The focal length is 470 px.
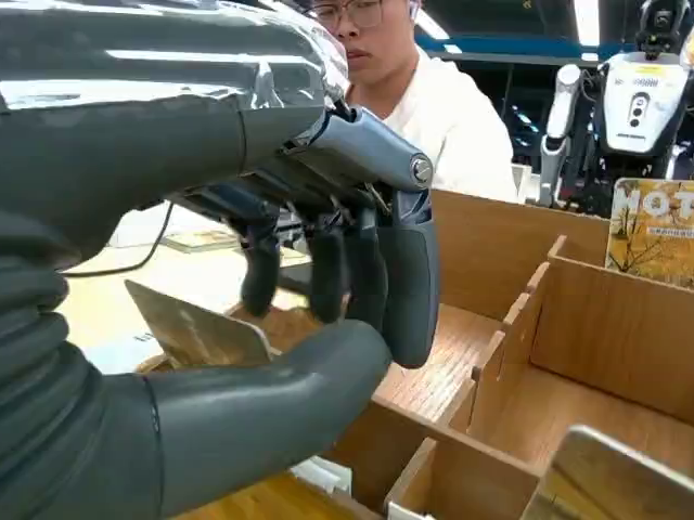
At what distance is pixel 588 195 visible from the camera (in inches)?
75.50

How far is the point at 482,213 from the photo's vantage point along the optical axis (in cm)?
23.7

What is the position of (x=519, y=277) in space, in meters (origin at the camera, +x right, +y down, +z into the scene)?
(0.088, 0.009, 0.233)

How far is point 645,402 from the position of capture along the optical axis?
18.2cm

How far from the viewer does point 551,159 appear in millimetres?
1901

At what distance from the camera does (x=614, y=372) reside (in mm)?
187

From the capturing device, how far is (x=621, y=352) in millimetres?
183

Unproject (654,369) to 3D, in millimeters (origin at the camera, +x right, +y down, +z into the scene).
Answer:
(123, 44, 177)

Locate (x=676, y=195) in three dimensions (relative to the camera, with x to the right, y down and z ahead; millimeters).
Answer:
(138, -27, 186)

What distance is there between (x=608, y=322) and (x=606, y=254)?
0.118ft

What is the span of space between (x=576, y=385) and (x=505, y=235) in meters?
0.078

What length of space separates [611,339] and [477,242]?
3.21 inches

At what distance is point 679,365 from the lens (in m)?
0.172

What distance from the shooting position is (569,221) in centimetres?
21.3

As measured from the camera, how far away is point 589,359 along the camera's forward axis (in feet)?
0.630
